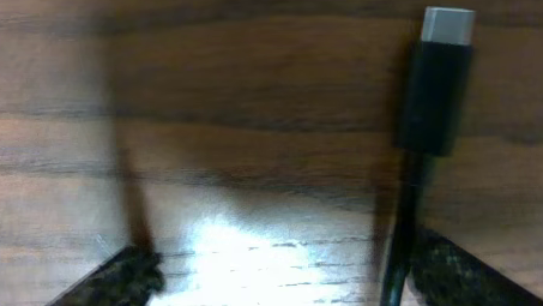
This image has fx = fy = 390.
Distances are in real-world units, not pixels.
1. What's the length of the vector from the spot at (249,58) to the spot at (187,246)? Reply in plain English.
The 3D distance between the spot at (249,58) and the spot at (187,246) comes to 5 centimetres.
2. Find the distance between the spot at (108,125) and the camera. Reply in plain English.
The range from the camera to the spot at (108,125) is 8 centimetres.
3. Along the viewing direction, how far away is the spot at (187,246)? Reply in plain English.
The z-distance from the camera to the spot at (187,246) is 10 centimetres.
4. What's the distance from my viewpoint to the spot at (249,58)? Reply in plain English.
In camera coordinates, the spot at (249,58) has a depth of 8 centimetres.
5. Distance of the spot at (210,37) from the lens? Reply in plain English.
The spot at (210,37) has a depth from the camera of 8 centimetres.
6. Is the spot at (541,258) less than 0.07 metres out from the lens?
No
